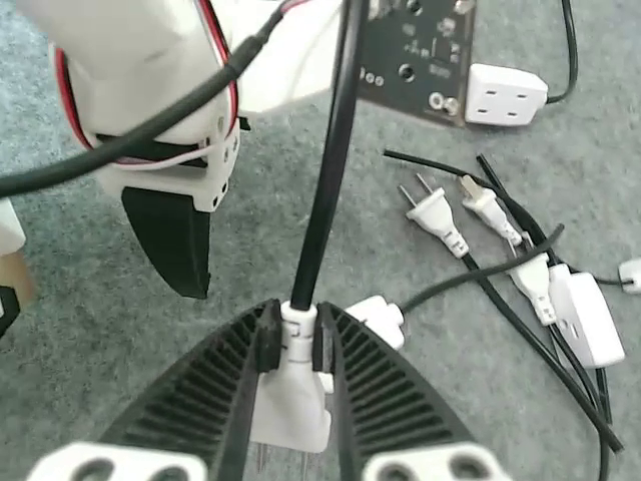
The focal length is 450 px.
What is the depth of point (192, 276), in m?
0.17
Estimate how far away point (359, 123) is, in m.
0.26
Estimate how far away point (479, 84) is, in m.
0.25
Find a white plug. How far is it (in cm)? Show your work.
Location: (506, 97)
Edges: (504, 126), (509, 68)
Apparent size = √((509 − 504)² + (126 − 68)²) = 58 px
Physical size ≈ 3.3 cm
Depth = focal length × physical size ÷ apparent size = 450 × 3.3 ÷ 58 = 25.6 cm
